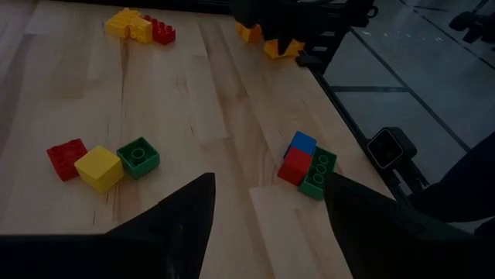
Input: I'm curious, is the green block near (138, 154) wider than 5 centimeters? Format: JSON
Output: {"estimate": false}
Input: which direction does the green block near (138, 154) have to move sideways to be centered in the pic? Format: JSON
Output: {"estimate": "right"}
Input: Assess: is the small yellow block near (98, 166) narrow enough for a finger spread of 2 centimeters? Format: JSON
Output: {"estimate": false}
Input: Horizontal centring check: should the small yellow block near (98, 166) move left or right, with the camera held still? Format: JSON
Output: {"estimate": "right"}
